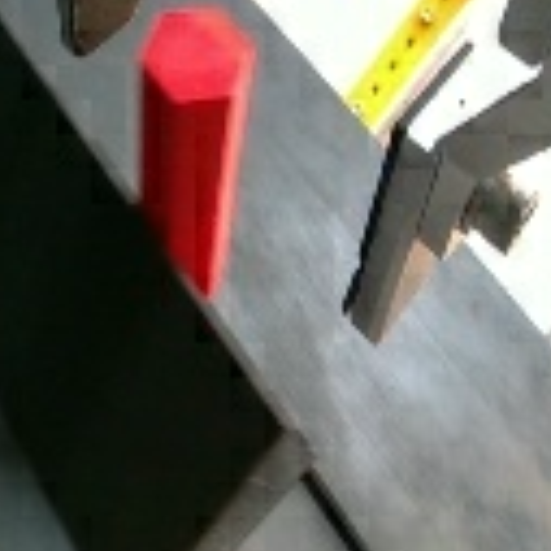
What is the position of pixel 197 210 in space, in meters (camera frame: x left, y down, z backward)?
(0.017, -0.011, -0.149)

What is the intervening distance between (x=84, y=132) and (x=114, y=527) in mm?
68

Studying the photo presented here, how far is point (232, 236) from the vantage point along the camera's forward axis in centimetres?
42.4

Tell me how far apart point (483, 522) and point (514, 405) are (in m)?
0.070

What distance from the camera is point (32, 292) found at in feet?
0.506

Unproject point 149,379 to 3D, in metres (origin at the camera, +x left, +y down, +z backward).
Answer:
(0.027, 0.017, -0.145)

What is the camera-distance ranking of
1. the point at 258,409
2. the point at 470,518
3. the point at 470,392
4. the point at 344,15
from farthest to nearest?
the point at 344,15
the point at 470,392
the point at 470,518
the point at 258,409

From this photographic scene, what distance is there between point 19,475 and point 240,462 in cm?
4.9

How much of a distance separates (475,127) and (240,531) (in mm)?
122

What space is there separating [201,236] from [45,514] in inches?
2.28

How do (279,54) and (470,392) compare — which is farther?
(279,54)

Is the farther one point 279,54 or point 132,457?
point 279,54

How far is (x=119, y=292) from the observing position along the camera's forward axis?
5.86 inches

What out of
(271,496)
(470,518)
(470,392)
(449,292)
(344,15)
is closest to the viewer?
(271,496)

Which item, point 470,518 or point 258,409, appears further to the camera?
point 470,518

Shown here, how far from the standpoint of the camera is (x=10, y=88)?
161 millimetres

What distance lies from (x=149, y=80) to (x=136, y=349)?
0.044 meters

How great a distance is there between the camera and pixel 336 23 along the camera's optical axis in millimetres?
1902

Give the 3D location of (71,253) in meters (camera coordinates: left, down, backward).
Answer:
(0.047, -0.004, -0.153)

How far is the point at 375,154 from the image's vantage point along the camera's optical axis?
0.504 metres

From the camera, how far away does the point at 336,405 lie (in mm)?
391

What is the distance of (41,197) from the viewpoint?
0.512ft

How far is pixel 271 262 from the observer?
0.424 m
